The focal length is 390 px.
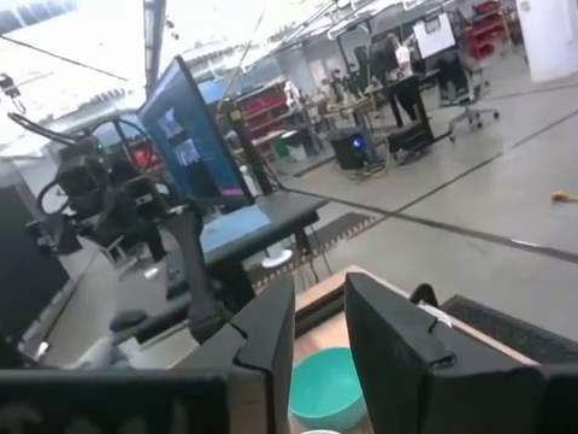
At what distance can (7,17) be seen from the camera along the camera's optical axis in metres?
3.774

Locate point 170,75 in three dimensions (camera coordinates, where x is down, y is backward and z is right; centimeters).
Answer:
(-43.9, -120.7, -36.9)

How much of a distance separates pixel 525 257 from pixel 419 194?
1.616 metres

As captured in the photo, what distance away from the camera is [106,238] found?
1.709 feet

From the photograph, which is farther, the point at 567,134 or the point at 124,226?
the point at 567,134

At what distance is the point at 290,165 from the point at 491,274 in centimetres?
391.5

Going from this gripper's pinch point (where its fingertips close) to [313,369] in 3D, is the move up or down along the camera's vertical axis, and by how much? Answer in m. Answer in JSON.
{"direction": "down", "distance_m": 0.249}

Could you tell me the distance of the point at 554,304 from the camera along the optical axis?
1906 mm

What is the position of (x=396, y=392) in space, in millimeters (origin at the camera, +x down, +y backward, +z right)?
(34, -76, 21)

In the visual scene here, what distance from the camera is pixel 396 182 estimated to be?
4475 mm

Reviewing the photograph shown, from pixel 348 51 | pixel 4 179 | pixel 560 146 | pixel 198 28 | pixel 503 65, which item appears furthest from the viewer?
pixel 503 65

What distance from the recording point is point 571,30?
467.7 cm

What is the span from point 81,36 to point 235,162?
4.091m

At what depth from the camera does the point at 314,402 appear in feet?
2.159

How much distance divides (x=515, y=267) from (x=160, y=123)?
6.909ft

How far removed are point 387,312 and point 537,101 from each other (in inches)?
244.17

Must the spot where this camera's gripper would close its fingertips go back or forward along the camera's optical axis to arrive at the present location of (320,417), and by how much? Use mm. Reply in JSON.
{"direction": "forward", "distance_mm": 446}

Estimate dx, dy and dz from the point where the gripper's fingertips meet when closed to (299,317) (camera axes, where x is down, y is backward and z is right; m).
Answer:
(0.224, -0.836, 0.015)

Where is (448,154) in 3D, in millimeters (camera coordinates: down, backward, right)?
(-732, -4649, 1883)

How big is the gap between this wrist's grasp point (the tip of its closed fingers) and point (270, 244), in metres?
1.168

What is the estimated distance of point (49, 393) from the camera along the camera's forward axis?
3.5 cm

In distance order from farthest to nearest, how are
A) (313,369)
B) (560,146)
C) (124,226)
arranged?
(560,146) > (313,369) > (124,226)

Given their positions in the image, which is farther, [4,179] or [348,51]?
[348,51]

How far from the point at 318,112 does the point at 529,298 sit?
408.6cm

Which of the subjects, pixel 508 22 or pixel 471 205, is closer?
pixel 471 205

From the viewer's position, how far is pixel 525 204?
293.4 centimetres

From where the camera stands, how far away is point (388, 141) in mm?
5199
